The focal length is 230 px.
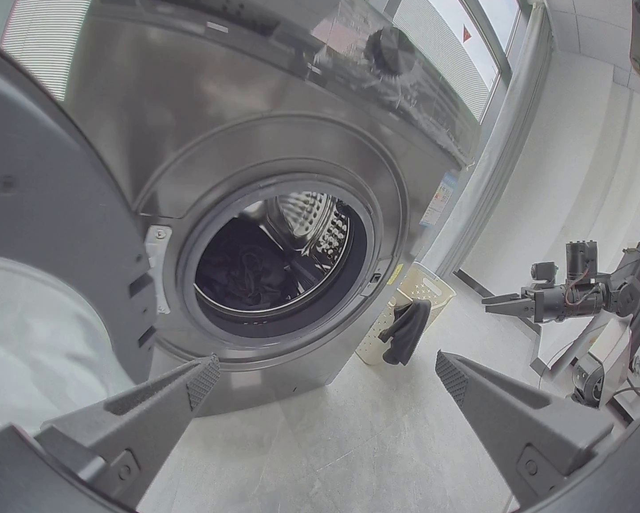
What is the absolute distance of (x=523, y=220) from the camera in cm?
179.4

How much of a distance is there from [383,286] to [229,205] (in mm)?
369

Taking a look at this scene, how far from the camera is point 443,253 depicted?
1.852 metres

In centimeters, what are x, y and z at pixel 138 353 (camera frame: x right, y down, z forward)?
(-19.8, 10.9, 20.2)

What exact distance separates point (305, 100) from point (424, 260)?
203.0cm

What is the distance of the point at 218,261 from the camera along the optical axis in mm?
501

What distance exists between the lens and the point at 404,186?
34.6 centimetres

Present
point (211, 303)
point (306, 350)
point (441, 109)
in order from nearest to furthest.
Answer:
1. point (441, 109)
2. point (211, 303)
3. point (306, 350)

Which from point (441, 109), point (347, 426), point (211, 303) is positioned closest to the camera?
point (441, 109)

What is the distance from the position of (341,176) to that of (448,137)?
0.659 ft

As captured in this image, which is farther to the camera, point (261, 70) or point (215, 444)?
point (215, 444)

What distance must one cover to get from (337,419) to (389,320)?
36.6 cm

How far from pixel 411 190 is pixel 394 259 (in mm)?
152

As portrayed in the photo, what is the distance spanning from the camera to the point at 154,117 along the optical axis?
5.94 inches

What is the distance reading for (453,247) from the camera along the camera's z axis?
1831 millimetres

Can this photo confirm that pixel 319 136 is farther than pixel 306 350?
No

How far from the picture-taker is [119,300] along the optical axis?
0.512 ft

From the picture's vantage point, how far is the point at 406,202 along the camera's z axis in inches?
14.63

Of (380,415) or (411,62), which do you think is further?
(380,415)

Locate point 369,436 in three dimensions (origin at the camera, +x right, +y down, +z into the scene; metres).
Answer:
(0.149, 0.557, 0.601)

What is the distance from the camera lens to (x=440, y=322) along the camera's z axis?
137.0 centimetres

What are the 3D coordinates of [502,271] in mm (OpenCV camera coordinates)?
(1889, 181, 2003)

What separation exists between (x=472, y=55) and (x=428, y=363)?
6.787 ft
